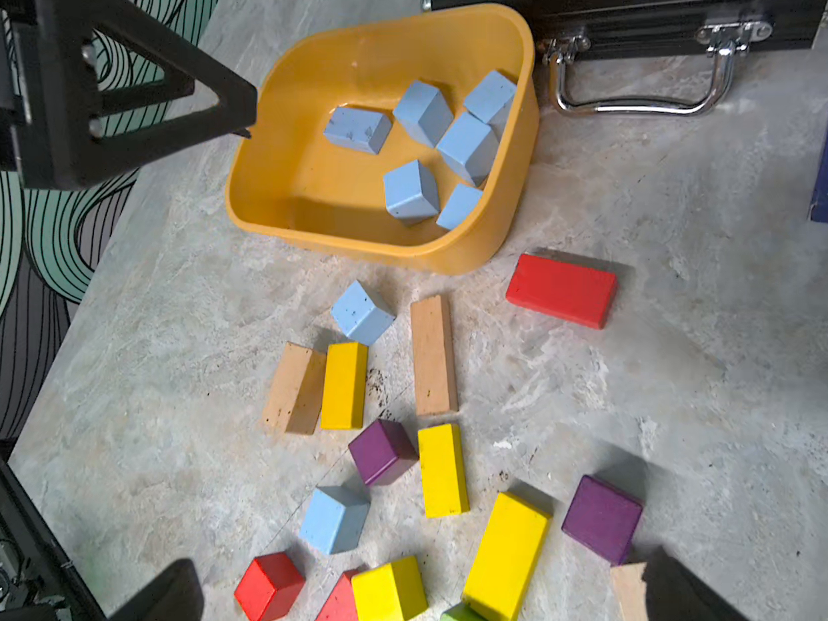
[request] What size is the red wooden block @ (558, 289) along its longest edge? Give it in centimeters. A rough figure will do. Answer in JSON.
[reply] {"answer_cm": 6}
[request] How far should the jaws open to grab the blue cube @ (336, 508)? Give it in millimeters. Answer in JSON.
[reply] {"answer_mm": 37}
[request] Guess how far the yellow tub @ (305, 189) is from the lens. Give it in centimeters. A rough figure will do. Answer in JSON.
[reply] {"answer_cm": 41}
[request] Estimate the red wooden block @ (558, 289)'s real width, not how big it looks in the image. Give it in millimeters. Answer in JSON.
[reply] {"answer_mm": 32}
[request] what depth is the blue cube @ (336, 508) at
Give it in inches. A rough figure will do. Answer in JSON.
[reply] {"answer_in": 11}
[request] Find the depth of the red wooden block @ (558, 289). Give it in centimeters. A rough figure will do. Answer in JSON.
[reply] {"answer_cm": 27}
